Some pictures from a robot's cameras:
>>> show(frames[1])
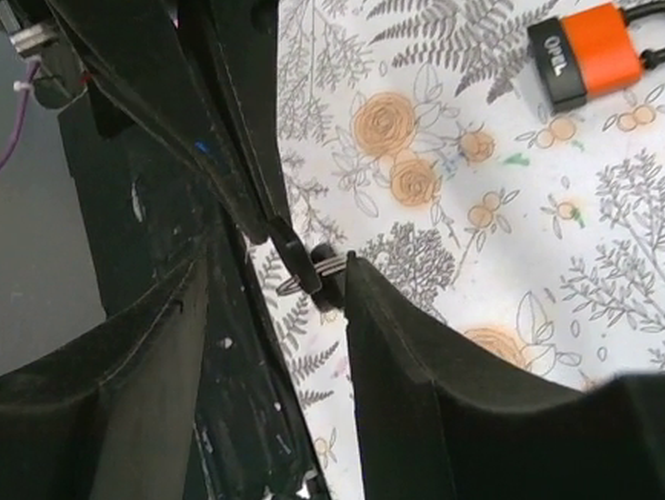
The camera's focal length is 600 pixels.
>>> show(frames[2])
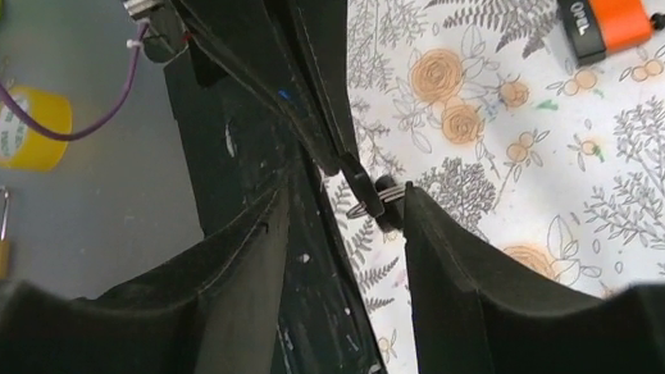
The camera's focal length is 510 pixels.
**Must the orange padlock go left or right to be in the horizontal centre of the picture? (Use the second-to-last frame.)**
left

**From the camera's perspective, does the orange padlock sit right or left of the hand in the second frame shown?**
right

